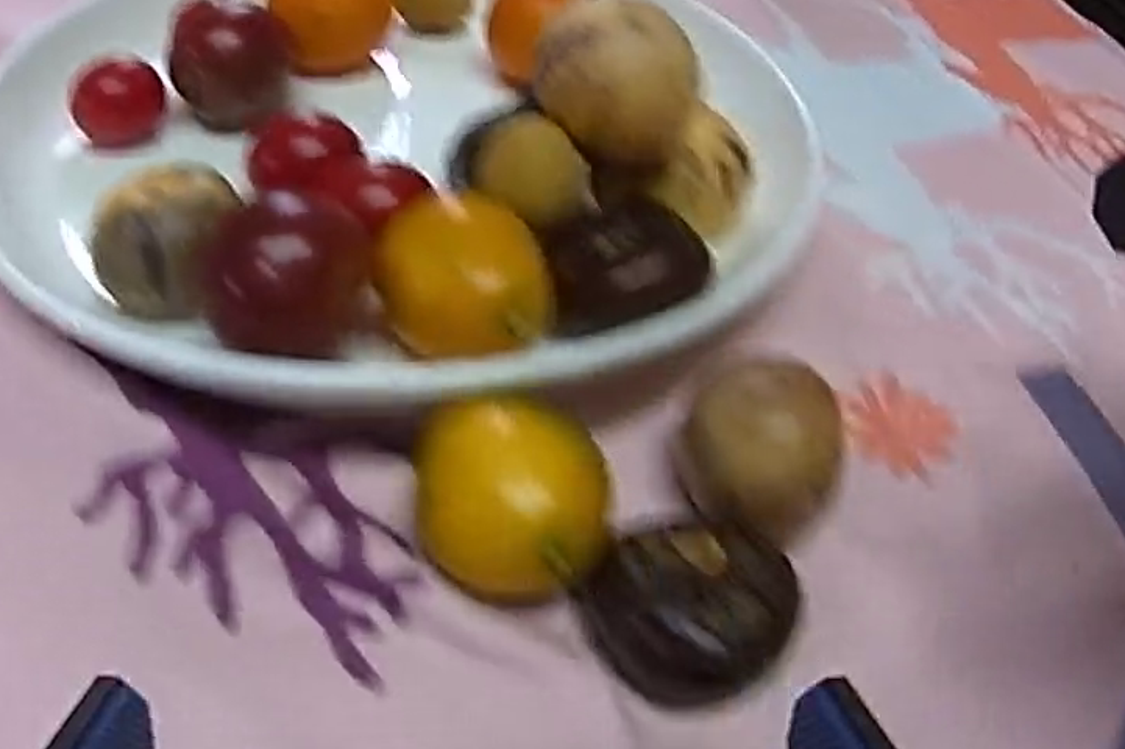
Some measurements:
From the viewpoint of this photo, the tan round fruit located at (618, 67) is 209 millimetres away.
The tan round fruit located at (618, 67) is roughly 39 millimetres across.
